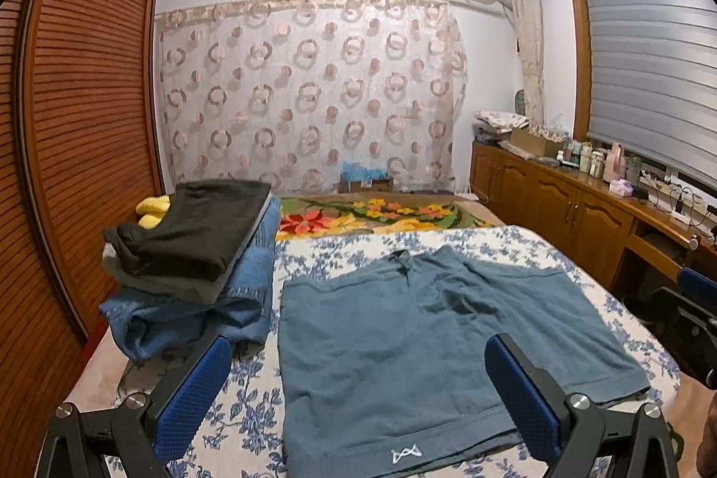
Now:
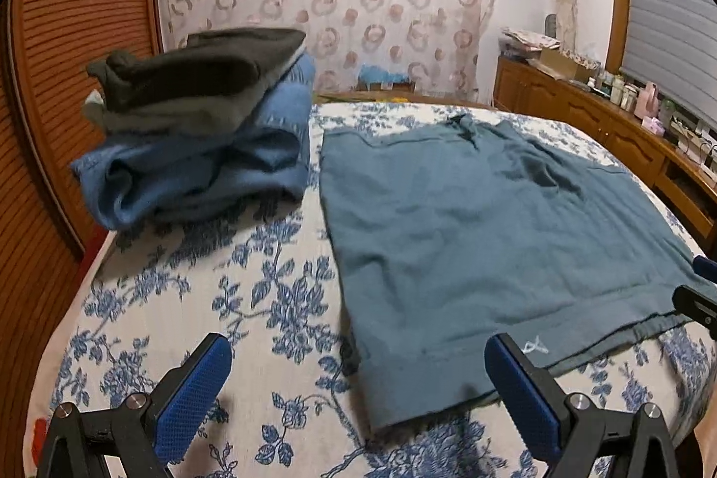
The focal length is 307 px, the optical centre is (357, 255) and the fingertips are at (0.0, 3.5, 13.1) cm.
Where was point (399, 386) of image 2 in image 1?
[311, 471]
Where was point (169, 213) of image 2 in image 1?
[173, 350]
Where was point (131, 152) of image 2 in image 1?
[145, 310]
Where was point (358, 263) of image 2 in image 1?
[296, 396]
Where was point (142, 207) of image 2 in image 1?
[155, 347]
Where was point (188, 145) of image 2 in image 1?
[185, 308]
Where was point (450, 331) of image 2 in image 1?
[350, 440]
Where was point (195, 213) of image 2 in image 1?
[191, 351]
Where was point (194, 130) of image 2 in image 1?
[187, 298]
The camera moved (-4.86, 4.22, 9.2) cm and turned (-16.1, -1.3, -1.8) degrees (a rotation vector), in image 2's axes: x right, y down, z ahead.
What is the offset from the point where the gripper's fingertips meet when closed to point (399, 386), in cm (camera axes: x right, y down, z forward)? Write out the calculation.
Match in image 1: (311, 471)
Lens distortion: too large to triangulate
Estimated depth ≈ 11.6 cm
Right of the camera ≈ 1.7 cm
Down from the camera ≈ 5.4 cm
Offset = (right, down, depth) − fingertips = (1.7, 5.4, 11.6) − (0.0, 3.5, 13.1) = (1.7, 1.9, -1.5) cm
Between the fingers? maybe
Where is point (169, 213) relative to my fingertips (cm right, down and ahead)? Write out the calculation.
Match in image 1: (173, 350)
Lens distortion: too large to triangulate
Estimated depth ≈ 18.1 cm
Right of the camera ≈ -12.9 cm
Down from the camera ≈ -2.9 cm
Offset = (right, down, depth) − fingertips = (-12.9, -2.9, 18.1) − (0.0, 3.5, 13.1) = (-12.9, -6.4, 5.0) cm
Between the fingers? no
